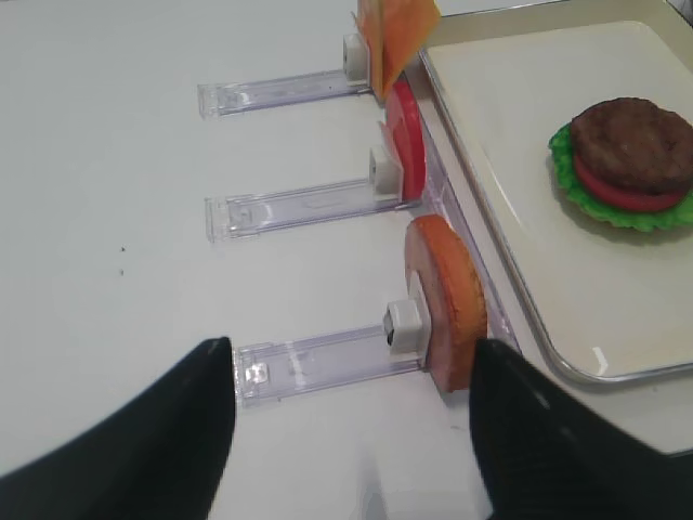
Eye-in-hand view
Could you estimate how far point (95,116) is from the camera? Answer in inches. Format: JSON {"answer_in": 18.7}
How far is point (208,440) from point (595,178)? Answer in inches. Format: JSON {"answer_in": 13.5}
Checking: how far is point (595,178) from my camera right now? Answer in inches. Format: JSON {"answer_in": 14.6}
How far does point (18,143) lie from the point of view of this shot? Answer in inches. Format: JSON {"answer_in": 18.1}
